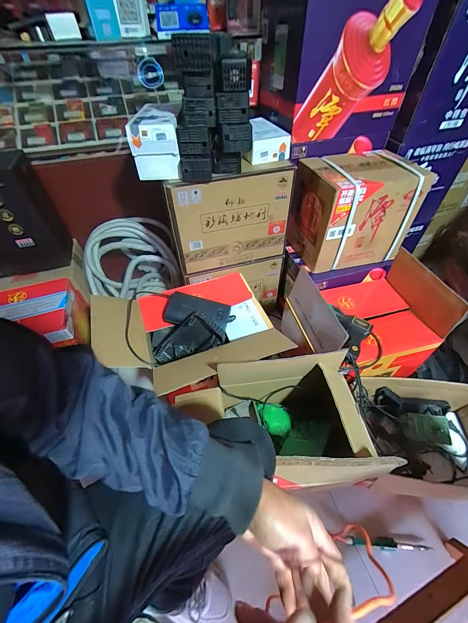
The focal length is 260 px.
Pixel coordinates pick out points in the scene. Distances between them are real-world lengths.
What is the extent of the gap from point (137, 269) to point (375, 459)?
4.026 feet

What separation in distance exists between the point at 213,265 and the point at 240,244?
121 millimetres

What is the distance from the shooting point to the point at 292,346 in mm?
683

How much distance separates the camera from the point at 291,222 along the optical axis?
95.7cm

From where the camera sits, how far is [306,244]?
0.92m

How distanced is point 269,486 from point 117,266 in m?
1.07

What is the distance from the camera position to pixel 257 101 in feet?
2.95

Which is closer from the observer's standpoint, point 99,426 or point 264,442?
point 99,426

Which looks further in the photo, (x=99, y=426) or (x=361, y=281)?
(x=361, y=281)

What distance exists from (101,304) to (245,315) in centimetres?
45.1

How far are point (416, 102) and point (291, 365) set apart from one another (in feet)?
2.77

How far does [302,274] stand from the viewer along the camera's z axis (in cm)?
80.7

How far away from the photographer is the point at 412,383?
789 millimetres

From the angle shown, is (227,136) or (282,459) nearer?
(282,459)

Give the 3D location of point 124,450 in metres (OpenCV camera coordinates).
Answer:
(-0.116, 0.147, 0.281)

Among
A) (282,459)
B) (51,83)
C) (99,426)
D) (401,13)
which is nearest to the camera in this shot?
(99,426)

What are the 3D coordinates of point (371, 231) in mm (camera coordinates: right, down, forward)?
(429, -250, 825)

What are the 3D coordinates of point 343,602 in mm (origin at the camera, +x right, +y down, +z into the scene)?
(82, 217, 197)

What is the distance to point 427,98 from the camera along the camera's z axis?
2.511ft

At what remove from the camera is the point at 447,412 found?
32.81 inches

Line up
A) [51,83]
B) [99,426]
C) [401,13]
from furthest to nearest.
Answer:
[51,83], [401,13], [99,426]

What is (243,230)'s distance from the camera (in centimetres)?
87.4

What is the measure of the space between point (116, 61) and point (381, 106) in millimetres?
907
